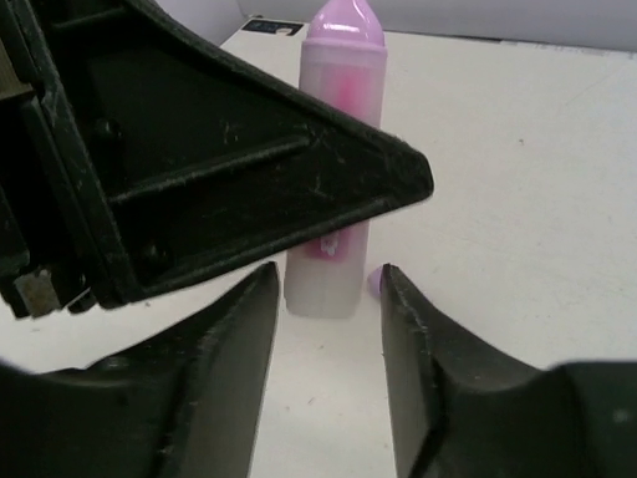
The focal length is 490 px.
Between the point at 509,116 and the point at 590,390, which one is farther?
the point at 509,116

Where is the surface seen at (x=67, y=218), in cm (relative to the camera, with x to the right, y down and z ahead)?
(-5.4, -0.5, 10.9)

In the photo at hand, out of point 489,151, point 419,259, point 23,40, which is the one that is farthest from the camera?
point 489,151

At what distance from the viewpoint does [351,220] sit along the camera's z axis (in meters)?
0.13

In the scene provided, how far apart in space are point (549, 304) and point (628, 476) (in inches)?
15.17

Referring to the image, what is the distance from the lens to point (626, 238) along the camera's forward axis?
0.39 m

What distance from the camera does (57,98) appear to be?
0.10m

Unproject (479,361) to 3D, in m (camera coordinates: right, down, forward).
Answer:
(0.026, 0.020, 0.078)

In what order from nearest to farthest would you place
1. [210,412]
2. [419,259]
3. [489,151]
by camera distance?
[210,412]
[419,259]
[489,151]

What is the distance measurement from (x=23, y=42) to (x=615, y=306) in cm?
39.8

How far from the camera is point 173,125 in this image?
11.9 centimetres

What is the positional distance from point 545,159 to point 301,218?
416 mm

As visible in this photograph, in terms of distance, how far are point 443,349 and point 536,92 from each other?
0.53 m

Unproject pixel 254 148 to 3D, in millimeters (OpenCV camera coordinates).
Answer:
(-16, -22, 122)

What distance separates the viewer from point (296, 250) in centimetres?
14.4

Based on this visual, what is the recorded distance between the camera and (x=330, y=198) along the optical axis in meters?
0.13

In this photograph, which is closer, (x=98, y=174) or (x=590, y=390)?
(x=590, y=390)

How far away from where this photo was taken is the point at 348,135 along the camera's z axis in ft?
0.41

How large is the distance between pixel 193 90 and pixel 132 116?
0.051ft

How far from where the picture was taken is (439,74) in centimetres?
59.5

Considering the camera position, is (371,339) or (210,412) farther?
(371,339)

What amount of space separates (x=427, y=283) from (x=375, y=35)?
0.31 meters

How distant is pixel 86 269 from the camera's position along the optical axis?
4.40 inches
